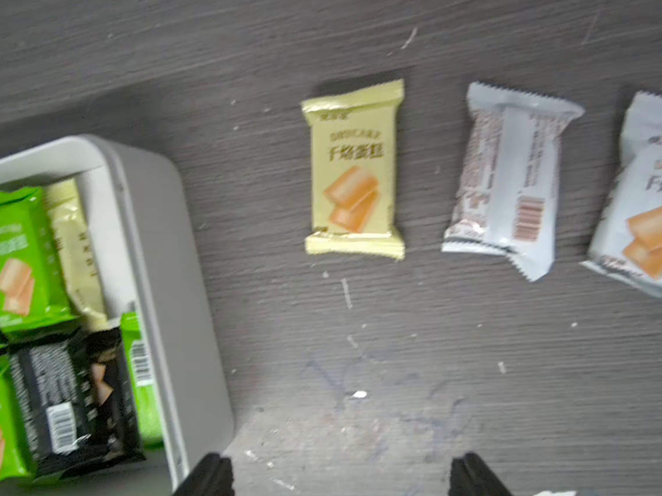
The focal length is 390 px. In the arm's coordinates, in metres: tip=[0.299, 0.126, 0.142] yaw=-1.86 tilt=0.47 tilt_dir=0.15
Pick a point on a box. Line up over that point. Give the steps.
Box: at (171, 270)
Going straight down, the gripper lands at: (405, 332)
Offset right in the image ≈ -0.124 m
Offset up in the image ≈ 0.033 m
Image right, in the arm's axes = (cos(yaw), sin(yaw)) = (cos(-1.86), sin(-1.86)) = (-0.285, -0.958)
Image up, in the arm's axes = (-sin(yaw), cos(yaw)) = (0.958, -0.285)
Move = offset right × image right + offset up × image up = -0.124 × (-0.285, -0.958) + 0.033 × (0.958, -0.285) = (0.067, 0.109) m
Goal = tip + move = (0.299, 0.126) + (0.067, 0.109) = (0.366, 0.235) m
Length of the move = √(0.067² + 0.109²) = 0.128 m
Lined up before the move (within 0.02 m)? 0.128 ≥ 0.02, so no
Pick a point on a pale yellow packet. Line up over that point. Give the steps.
Pale yellow packet: at (73, 246)
Going straight down, the gripper lands at: (405, 332)
Offset right in the image ≈ -0.201 m
Offset up in the image ≈ 0.045 m
Image right, in the arm's axes = (cos(yaw), sin(yaw)) = (cos(-1.86), sin(-1.86)) = (-0.285, -0.958)
Image up, in the arm's axes = (-sin(yaw), cos(yaw)) = (0.958, -0.285)
Move = offset right × image right + offset up × image up = -0.201 × (-0.285, -0.958) + 0.045 × (0.958, -0.285) = (0.100, 0.180) m
Goal = tip + move = (0.299, 0.126) + (0.100, 0.180) = (0.399, 0.306) m
Length of the move = √(0.100² + 0.180²) = 0.206 m
Lined up before the move (within 0.02 m)? 0.206 ≥ 0.02, so no
